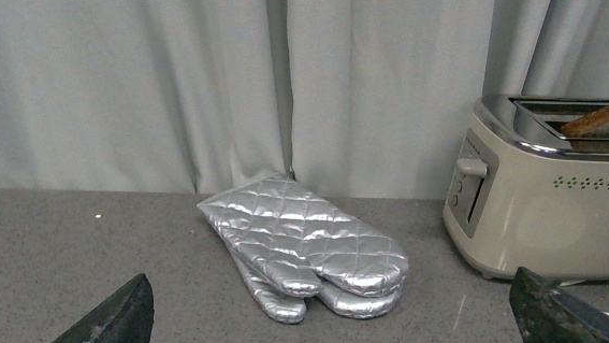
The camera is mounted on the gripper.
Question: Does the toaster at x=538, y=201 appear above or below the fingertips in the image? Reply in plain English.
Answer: In the image, the toaster at x=538, y=201 is above the fingertips.

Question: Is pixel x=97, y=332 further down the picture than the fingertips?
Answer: Yes.

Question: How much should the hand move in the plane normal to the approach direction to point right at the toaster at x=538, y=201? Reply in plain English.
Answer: Move the gripper 254 millimetres to the right and 152 millimetres down.

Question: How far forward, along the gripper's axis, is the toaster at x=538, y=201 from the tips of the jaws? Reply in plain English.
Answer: Approximately 308 millimetres.

